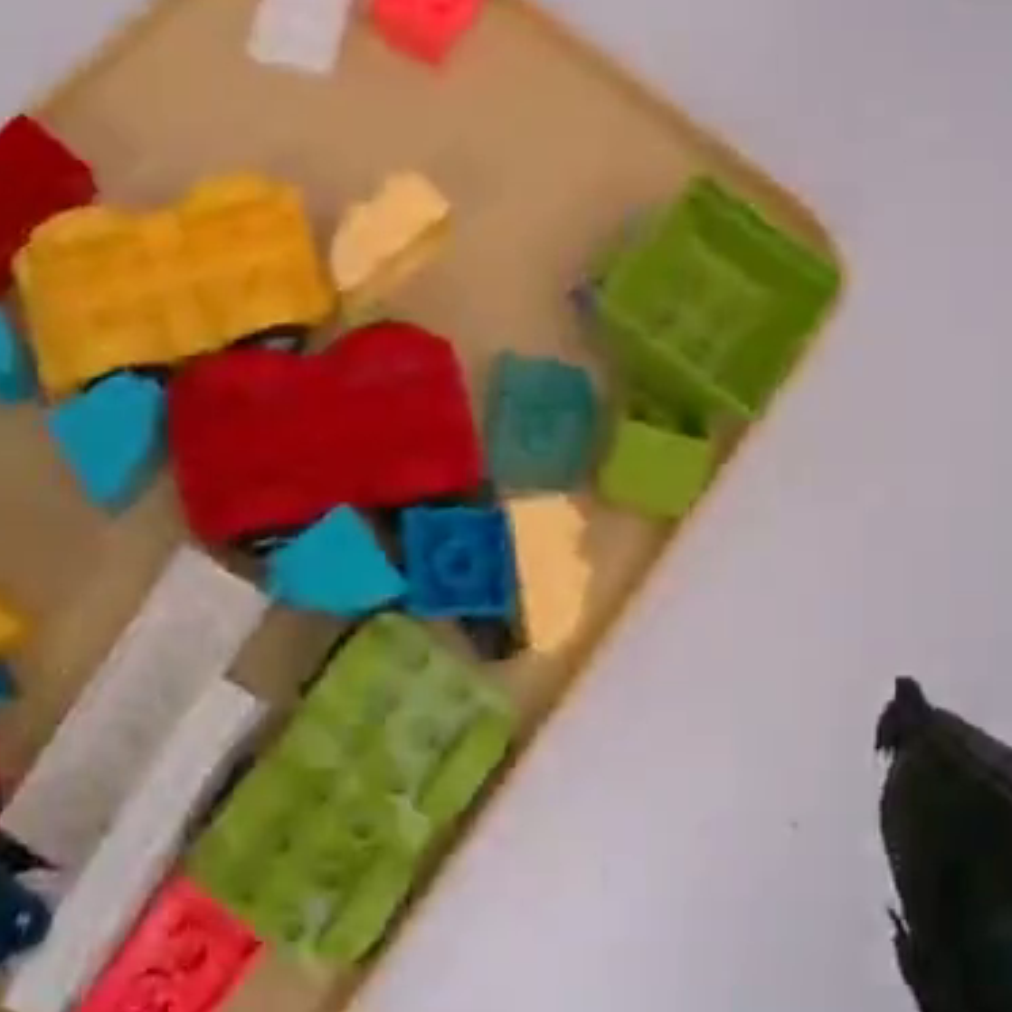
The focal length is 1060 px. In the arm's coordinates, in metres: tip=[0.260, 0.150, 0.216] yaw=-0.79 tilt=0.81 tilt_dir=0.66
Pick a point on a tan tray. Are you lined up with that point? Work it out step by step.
Tan tray: pixel (535, 174)
Going straight down, the gripper lands at: (317, 770)
Offset right in the picture ≈ 0.078 m
Offset up in the picture ≈ 0.210 m
Picture right, in the arm's axes = (cos(yaw), sin(yaw)) = (cos(-0.79), sin(-0.79)) = (0.704, -0.710)
Picture up, in the arm's axes = (-sin(yaw), cos(yaw)) = (0.710, 0.704)
Move = offset right × picture right + offset up × picture up = 0.078 × (0.704, -0.710) + 0.210 × (0.710, 0.704) = (0.204, 0.092) m
New position = tip + move = (0.260, 0.150) + (0.204, 0.092) = (0.464, 0.242) m
Distance to move = √(0.204² + 0.092²) = 0.224 m
Lined up (within 0.02 m)? 0.224 ≥ 0.02, so no
